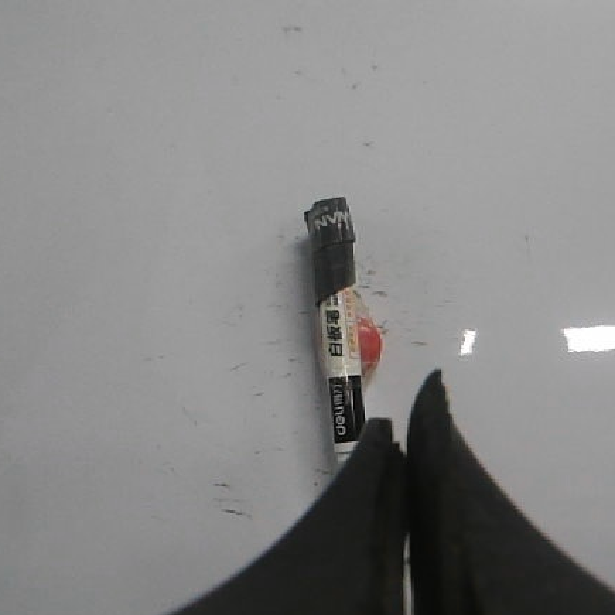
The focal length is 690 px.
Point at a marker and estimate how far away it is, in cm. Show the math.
Location: (328, 219)
Edge pixels: (320, 332), (358, 328)
Size in pixels = √((358 - 320)² + (332 - 328)²) = 38 px
Physical size ≈ 1.6 cm
Distance = focal length · physical size / size in pixels = 690 · 1.6 / 38 = 29.1 cm
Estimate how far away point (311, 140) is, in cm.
35.1
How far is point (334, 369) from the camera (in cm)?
29.3
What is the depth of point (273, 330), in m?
0.324
